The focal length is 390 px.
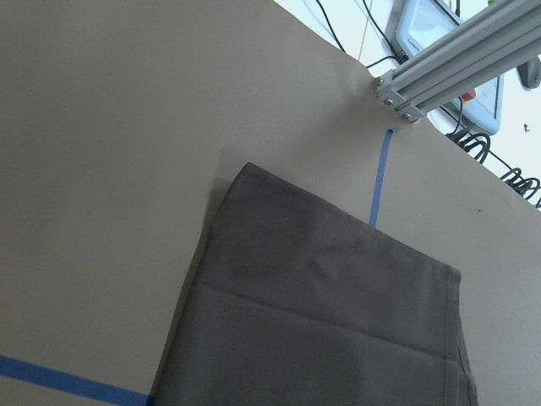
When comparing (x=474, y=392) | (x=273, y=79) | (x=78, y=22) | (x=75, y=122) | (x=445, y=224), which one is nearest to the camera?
(x=75, y=122)

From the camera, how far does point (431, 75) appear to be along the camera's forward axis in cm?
43.3

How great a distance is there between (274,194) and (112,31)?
19.2 centimetres

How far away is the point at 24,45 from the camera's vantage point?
282 millimetres

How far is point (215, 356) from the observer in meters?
0.295

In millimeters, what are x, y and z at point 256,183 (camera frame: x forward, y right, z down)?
(356, -13, -20)

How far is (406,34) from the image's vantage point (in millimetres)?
704

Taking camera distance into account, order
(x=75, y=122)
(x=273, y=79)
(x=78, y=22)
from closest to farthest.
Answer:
(x=75, y=122)
(x=78, y=22)
(x=273, y=79)

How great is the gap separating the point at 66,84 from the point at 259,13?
218 mm

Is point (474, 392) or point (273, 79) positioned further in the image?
point (474, 392)

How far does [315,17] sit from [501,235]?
0.436 m

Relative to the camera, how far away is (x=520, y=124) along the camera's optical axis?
3.013ft

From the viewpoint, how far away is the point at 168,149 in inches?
12.64

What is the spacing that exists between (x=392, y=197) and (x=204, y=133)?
23.4 cm

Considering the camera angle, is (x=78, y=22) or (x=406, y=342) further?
(x=406, y=342)

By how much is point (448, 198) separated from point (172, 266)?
0.379 m

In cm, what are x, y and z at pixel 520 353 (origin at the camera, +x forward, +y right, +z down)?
(51.2, 32.7, 19.4)

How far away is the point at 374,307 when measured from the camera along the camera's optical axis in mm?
396

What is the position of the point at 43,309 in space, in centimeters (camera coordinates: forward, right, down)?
(24.7, -14.3, 6.6)

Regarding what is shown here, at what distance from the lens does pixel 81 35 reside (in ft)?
1.006

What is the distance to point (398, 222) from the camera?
0.450 metres

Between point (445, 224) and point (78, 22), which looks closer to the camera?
point (78, 22)

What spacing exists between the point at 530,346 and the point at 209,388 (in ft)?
1.538
